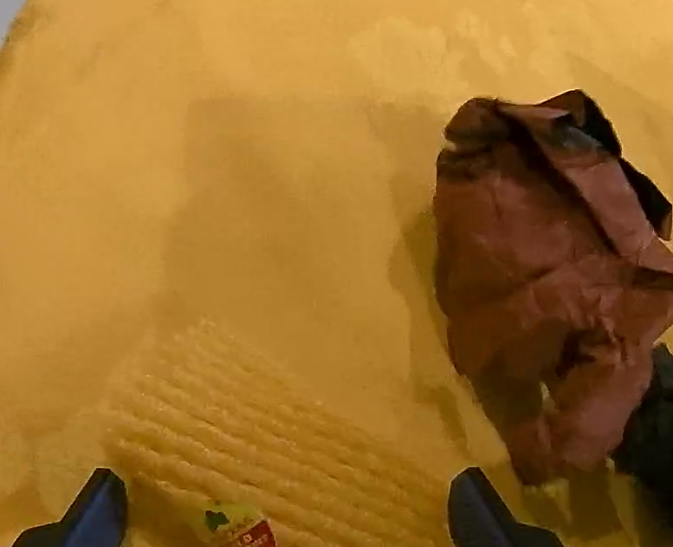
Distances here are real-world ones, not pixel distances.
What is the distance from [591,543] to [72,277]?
16.5cm

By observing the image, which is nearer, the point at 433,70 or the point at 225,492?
the point at 225,492

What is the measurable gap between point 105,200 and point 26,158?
35 mm

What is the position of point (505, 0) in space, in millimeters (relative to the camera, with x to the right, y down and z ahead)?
(103, -164, 279)

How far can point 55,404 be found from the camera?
0.12 meters

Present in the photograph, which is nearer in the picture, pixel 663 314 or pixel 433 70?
pixel 663 314

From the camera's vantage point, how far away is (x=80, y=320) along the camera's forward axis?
128 mm

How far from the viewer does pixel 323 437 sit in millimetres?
120

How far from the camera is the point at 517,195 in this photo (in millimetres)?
127

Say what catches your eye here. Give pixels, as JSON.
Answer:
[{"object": "yellow foam net", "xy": [275, 470]}]

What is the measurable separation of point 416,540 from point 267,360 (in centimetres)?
5.7

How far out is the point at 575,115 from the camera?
0.388 feet

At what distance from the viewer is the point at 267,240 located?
0.15 meters

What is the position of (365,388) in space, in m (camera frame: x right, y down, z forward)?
(0.008, 0.030, 0.136)

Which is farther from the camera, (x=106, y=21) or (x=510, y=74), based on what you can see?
(x=510, y=74)

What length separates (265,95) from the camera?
0.607ft

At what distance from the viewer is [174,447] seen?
0.349 ft

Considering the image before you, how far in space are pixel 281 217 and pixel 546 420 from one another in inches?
3.67
